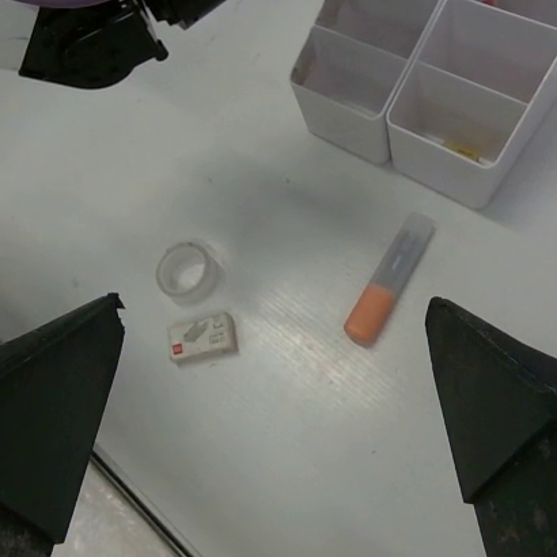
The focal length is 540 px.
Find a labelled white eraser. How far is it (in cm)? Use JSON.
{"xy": [204, 337], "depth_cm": 43.6}
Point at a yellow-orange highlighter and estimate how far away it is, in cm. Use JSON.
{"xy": [364, 326], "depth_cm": 40.9}
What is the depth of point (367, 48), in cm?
42.7
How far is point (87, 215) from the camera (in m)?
0.530
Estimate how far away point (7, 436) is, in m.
0.091
